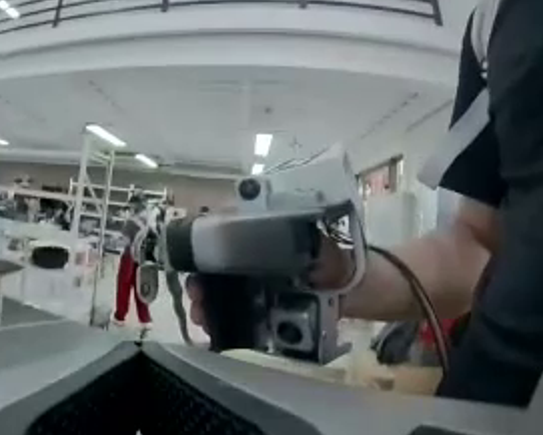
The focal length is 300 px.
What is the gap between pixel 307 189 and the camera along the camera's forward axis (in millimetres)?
257

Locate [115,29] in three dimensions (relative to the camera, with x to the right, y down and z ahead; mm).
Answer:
(-1225, -1676, 2092)

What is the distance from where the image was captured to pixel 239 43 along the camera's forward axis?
2.244m

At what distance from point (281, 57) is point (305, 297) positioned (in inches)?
95.73

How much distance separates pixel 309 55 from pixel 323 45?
15.0 cm

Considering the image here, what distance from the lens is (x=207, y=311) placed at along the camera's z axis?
0.674ft

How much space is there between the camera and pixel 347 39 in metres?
2.323

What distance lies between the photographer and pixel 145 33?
2107mm

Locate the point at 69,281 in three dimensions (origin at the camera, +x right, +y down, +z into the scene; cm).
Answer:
(-191.0, 69.2, 248.2)

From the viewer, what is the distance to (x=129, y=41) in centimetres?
216.2

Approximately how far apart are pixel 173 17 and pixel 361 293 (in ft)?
8.741

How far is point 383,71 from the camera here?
2.374m

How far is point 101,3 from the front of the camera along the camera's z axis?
7.529 feet

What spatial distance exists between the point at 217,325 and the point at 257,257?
72mm

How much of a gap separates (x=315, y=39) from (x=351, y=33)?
0.926ft

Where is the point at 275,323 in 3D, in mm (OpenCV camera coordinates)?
(5, 73, 215)

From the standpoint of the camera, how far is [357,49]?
234.4cm

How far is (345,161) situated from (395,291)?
0.152m
